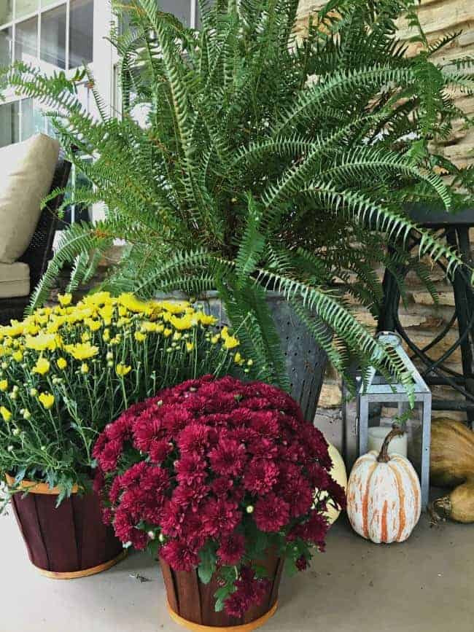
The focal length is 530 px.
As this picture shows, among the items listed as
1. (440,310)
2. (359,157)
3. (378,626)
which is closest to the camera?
(378,626)

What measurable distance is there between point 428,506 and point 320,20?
0.99 metres

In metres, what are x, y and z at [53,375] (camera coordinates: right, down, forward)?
(-0.27, 0.09, 0.78)

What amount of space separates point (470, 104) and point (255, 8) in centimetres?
69

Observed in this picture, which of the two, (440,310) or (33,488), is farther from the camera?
(440,310)

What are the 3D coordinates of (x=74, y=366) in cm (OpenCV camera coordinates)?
(-26, 8, 85)

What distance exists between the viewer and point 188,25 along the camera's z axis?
6.80ft

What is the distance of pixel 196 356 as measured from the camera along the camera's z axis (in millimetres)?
858

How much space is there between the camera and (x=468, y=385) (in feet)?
4.05

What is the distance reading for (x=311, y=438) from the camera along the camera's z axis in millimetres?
720

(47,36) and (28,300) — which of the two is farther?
(47,36)

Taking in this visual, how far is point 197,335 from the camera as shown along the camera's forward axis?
0.96 metres

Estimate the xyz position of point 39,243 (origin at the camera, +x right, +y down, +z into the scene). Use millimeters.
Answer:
(-667, -246, 1786)

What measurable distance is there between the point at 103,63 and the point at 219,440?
7.55 ft

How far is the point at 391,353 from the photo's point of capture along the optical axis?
0.82 m

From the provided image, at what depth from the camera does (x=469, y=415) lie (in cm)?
127

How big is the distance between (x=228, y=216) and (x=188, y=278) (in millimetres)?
155

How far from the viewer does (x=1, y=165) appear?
6.07ft

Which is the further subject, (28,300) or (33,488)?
(28,300)

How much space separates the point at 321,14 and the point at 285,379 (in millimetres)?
666

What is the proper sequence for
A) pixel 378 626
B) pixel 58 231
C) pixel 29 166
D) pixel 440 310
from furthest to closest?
pixel 58 231 > pixel 29 166 > pixel 440 310 > pixel 378 626

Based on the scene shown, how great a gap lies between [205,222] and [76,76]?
0.35 meters

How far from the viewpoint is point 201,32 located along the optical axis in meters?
1.05
